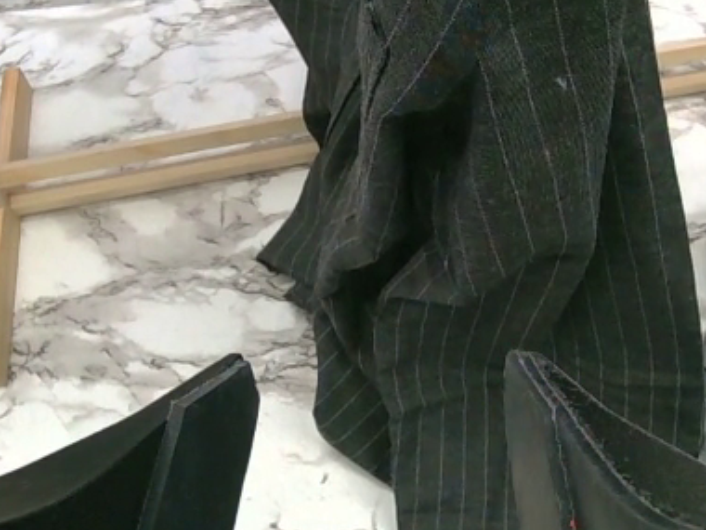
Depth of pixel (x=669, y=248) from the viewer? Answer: 10.6 inches
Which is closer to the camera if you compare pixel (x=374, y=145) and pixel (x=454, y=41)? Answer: pixel (x=454, y=41)
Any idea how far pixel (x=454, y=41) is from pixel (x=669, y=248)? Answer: 5.8 inches
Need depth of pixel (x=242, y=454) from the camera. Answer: 5.4 inches
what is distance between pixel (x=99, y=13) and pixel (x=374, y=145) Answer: 21.1 inches
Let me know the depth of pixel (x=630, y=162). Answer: 9.5 inches
